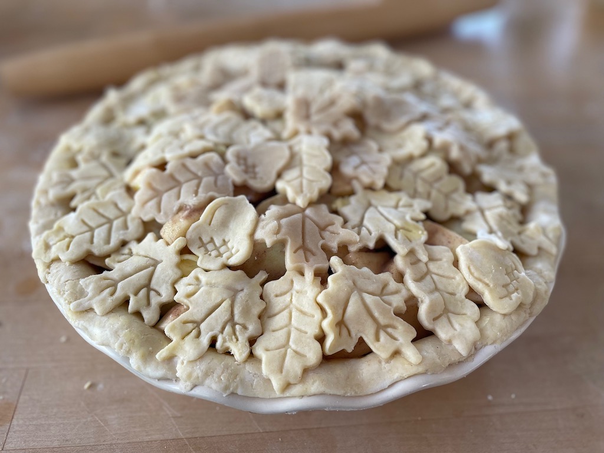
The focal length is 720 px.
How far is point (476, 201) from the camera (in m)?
0.37
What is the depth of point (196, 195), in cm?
33.9
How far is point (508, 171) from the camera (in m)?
0.39
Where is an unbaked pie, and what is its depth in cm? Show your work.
Position in the image: (295, 222)
Endpoints: (30, 222), (560, 222)
Size in pixels = 560 − 30 = 530 px
Actual size ≈ 25.2 cm
Distance from the camera = focal length × actual size ÷ size in pixels = 720 × 25.2 ÷ 530 = 34.2 cm
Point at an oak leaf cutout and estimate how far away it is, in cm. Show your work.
Position in the image: (290, 330)
Endpoints: (280, 393), (297, 273)
Size in pixels = √((297 − 280)² + (393 − 273)²) = 121 px
Actual size ≈ 5.1 cm
Distance from the camera = focal length × actual size ÷ size in pixels = 720 × 5.1 ÷ 121 = 30.3 cm
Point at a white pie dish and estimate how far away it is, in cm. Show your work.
Position in the image: (325, 399)
Endpoints: (85, 341), (528, 326)
Size in pixels = √((528 − 85)² + (341 − 326)²) = 443 px
Actual size ≈ 18.6 cm
Distance from the camera = focal length × actual size ÷ size in pixels = 720 × 18.6 ÷ 443 = 30.2 cm
